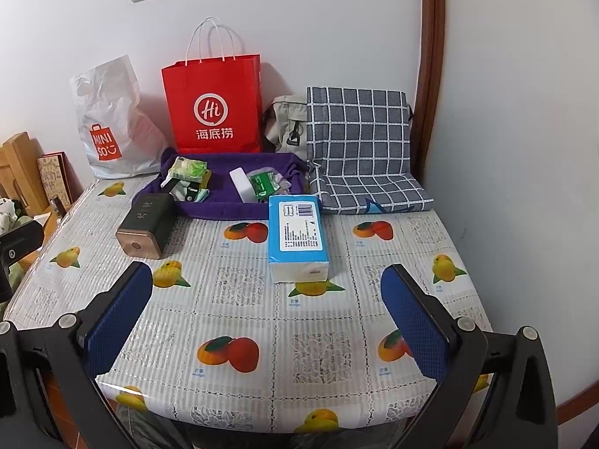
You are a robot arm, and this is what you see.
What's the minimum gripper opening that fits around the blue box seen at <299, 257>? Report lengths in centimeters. Somewhere near 8.8 cm.
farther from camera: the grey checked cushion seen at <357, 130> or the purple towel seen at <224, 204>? The grey checked cushion sits farther back.
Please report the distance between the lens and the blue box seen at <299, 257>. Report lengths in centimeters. I'd estimate 38.1 cm.
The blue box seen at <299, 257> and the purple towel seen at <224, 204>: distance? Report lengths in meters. About 0.203 m, straight-line.
